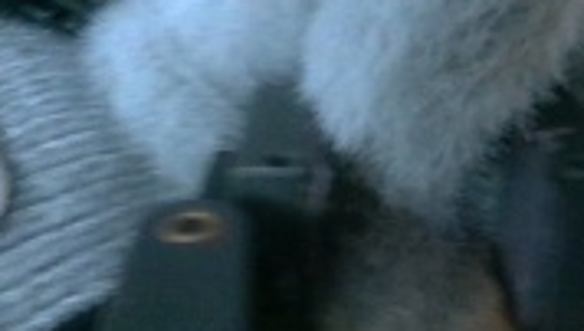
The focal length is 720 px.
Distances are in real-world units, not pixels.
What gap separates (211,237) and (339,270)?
0.024m

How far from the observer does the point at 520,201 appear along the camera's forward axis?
76mm

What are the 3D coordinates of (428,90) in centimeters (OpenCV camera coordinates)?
(1.5, -0.8, 7.9)

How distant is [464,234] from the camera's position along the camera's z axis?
0.087m

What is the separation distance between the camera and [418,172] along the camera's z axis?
0.083 m

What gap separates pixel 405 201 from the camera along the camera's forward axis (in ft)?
0.278

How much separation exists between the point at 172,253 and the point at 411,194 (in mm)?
32

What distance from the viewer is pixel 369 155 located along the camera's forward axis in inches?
3.26

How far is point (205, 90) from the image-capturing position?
0.093 meters

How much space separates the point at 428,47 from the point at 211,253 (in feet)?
0.106

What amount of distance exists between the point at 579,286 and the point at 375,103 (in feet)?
0.093

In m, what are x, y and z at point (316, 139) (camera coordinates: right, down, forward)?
(0.003, -0.003, 0.081)

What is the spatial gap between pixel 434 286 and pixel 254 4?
0.135ft

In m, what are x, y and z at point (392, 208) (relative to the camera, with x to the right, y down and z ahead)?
(0.012, 0.005, 0.085)

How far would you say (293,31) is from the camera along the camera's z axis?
3.44 inches

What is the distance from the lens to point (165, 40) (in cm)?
9.3

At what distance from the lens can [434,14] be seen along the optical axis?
74mm

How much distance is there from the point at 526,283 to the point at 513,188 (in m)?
0.010
